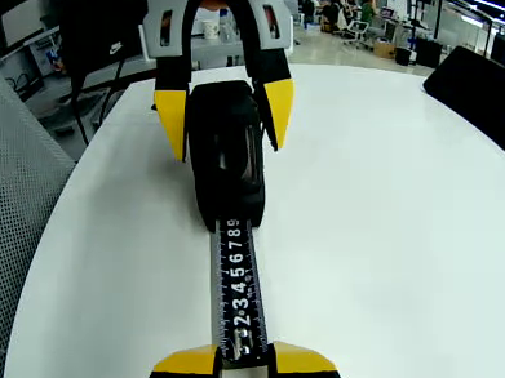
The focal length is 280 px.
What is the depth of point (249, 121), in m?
0.155
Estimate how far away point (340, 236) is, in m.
0.180
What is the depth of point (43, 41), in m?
0.837
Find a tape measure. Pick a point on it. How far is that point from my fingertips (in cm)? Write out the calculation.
Where the fingertips would meet: pixel (244, 341), depth ~ 12.5 cm
Tape measure: pixel (244, 342), depth ~ 12.2 cm
Ahead = object depth - fingertip depth = 12.2 - 12.5 = -0.3 cm
Right of the fingertips ~ 0.0 cm
Down from the fingertips ~ -0.1 cm
Distance = sqrt(ahead**2 + right**2 + down**2) = sqrt((-0.3)**2 + 0.0**2 + (-0.1)**2) = 0.3 cm
